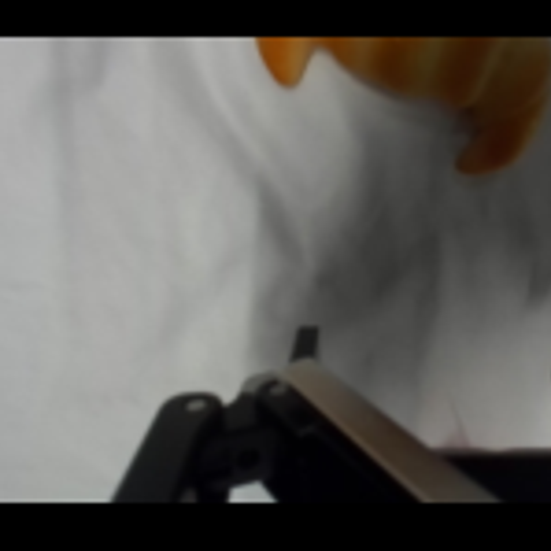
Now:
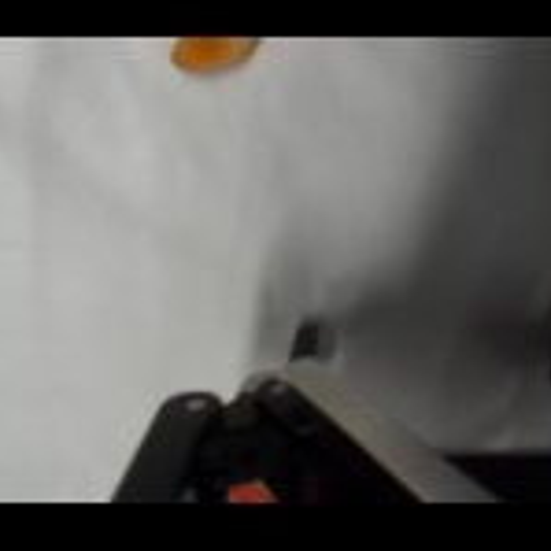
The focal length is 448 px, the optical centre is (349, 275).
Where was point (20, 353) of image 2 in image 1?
hidden
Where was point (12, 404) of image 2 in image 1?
hidden
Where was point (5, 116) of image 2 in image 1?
[304, 219]
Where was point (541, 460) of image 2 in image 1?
on the gripper
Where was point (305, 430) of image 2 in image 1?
on the gripper
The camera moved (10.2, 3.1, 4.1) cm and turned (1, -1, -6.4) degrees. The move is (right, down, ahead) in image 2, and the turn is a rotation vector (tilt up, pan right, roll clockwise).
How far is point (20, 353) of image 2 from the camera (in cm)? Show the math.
Match in image 1: hidden, so can't triangulate
Depth by eye ≈ 17.9 cm
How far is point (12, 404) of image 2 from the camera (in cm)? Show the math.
Match in image 1: hidden, so can't triangulate
Depth by eye ≈ 18.7 cm
